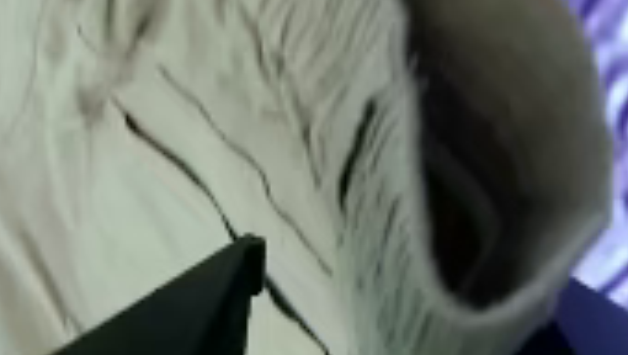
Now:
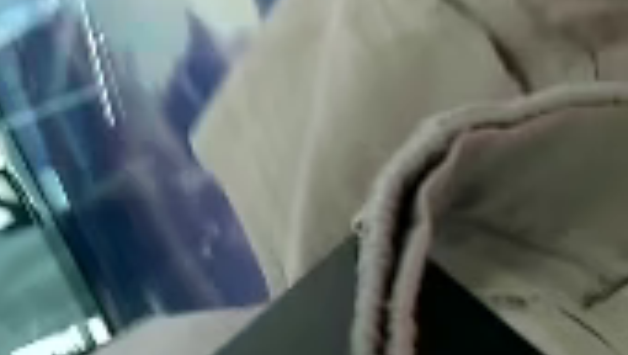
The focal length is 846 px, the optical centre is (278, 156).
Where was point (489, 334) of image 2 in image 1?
on the gripper
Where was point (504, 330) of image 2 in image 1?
on the gripper
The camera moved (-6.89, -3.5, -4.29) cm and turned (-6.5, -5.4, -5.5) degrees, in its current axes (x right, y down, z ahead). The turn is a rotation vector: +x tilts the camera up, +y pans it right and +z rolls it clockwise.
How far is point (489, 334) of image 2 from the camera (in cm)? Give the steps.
In image 1: it moves with the camera, so can't triangulate
Estimated depth: about 11.9 cm
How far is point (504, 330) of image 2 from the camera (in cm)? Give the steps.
In image 1: it moves with the camera, so can't triangulate
Estimated depth: about 12.1 cm
